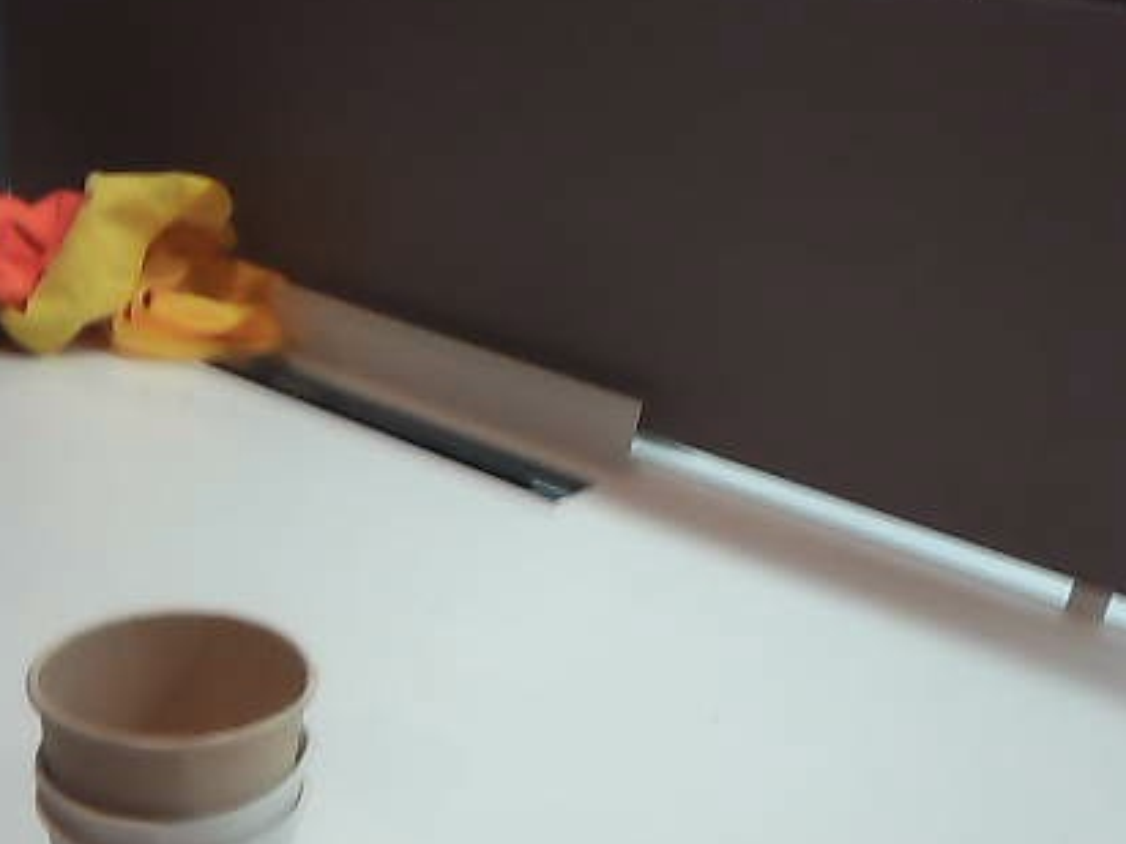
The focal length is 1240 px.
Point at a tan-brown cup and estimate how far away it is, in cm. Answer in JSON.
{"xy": [170, 711], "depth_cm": 38.0}
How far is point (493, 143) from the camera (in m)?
0.926
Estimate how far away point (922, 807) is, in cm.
56.0
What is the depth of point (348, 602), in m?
0.661
